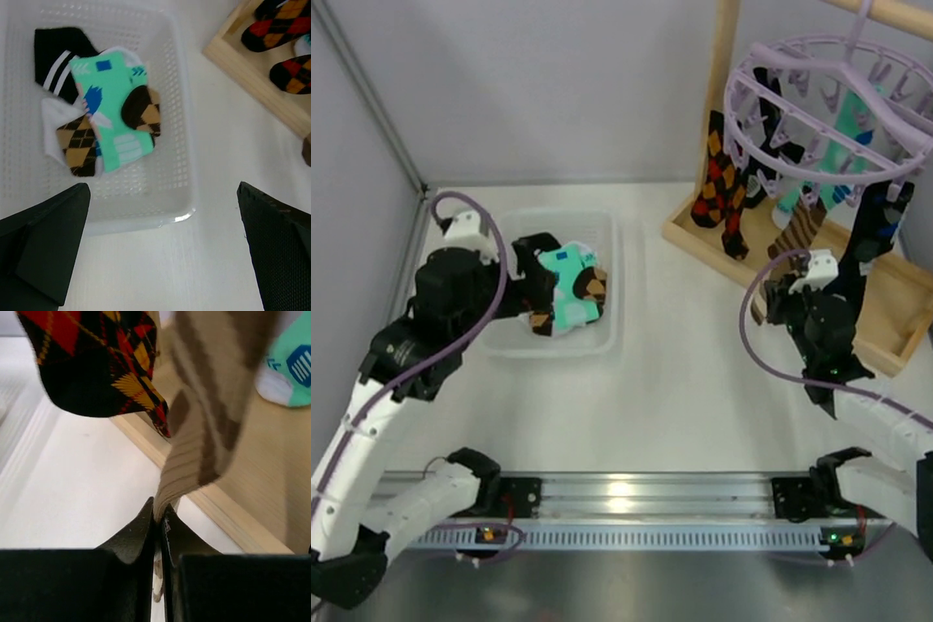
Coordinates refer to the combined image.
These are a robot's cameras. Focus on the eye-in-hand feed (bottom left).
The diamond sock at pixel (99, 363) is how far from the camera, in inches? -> 6.5 inches
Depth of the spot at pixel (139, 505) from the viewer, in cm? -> 30.7 centimeters
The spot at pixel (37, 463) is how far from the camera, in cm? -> 36.6 centimeters
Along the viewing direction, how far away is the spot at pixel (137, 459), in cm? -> 34.4 centimeters
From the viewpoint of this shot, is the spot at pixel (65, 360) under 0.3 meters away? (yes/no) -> yes
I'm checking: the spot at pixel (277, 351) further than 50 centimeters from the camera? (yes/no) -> no
